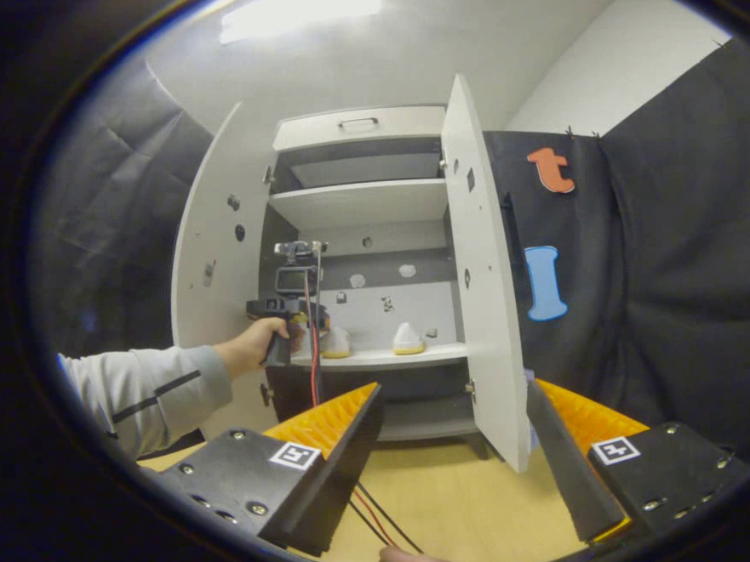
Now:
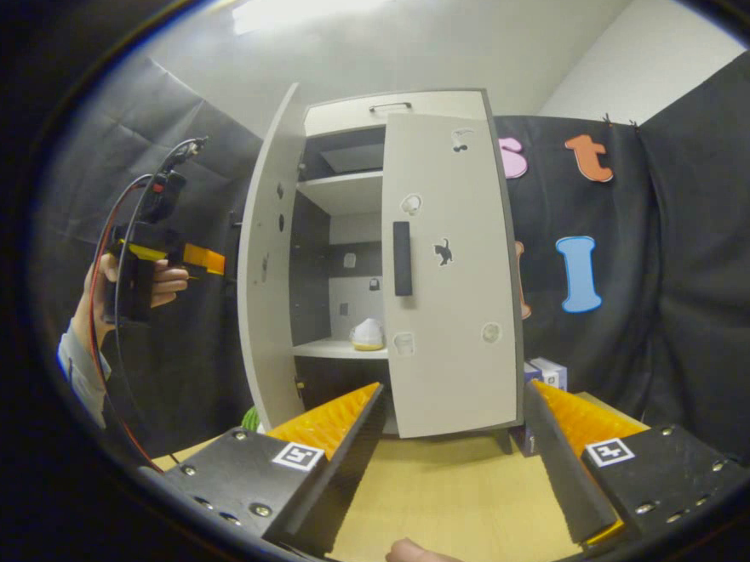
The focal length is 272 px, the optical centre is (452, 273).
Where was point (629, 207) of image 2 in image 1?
[592, 215]
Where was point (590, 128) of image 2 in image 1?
[552, 141]
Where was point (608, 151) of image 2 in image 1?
[569, 163]
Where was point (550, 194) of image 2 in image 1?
[517, 203]
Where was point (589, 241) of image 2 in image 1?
[552, 251]
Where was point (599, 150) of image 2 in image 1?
[561, 162]
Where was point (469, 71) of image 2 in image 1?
[439, 92]
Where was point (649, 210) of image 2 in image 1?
[609, 213]
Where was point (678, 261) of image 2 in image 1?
[641, 257]
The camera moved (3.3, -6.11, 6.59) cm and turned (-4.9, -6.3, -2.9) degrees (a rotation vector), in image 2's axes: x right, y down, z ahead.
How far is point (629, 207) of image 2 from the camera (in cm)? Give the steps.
In image 1: (592, 215)
Lens distortion: too large to triangulate
Depth by eye ≈ 88.8 cm
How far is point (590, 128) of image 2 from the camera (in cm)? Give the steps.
In image 1: (552, 141)
Lens distortion: too large to triangulate
Depth by eye ≈ 94.1 cm
